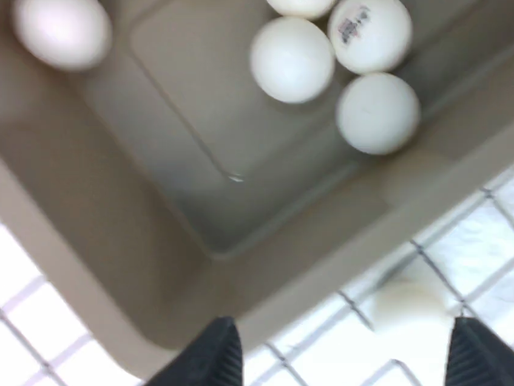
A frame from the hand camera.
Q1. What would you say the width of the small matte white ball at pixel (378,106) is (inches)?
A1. 1.6 inches

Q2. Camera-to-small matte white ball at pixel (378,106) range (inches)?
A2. 10.4 inches

